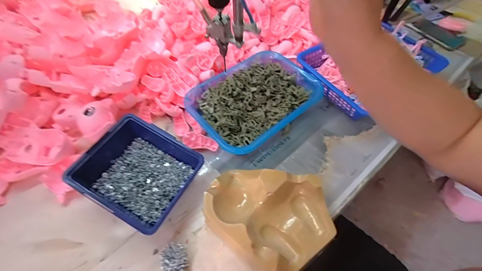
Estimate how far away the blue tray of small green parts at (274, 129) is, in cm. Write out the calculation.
Opposite edges: (207, 133), (296, 65)
True span ≈ 24.0 cm
Span in pixels = √((296 - 207)² + (133 - 65)²) = 112 px
Focal length ≈ 230 px
Depth = focal length · true span / span in pixels = 230 · 24.0 / 112 = 49.3 cm
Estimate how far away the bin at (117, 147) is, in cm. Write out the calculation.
Opposite edges: (94, 144), (179, 199)
True span ≈ 17.0 cm
Span in pixels = √((179 - 94)² + (199 - 144)²) = 101 px
Depth = focal length · true span / span in pixels = 230 · 17.0 / 101 = 38.7 cm
